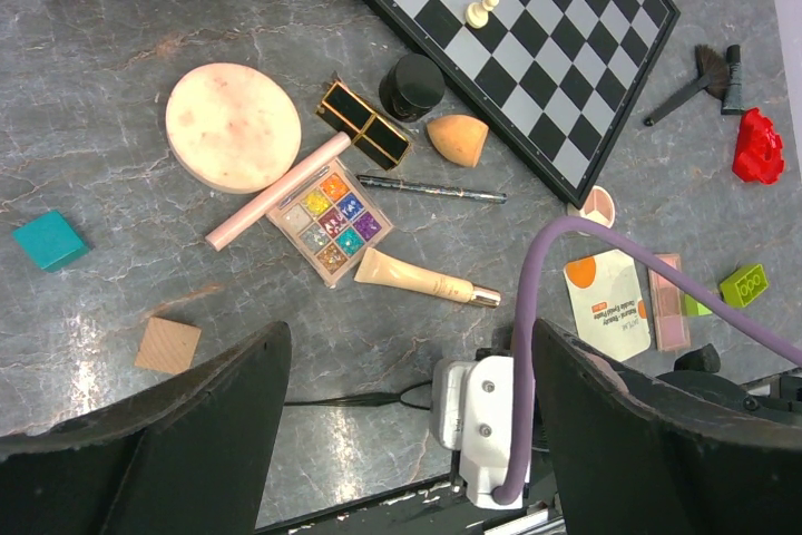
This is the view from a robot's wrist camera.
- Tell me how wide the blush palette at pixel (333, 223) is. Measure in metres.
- 0.068 m
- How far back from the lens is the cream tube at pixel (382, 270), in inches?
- 14.5 in
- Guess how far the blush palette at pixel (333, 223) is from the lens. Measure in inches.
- 14.3 in
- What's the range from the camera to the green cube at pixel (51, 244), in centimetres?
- 26.7 cm
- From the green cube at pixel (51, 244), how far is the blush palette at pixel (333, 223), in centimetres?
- 17.3 cm
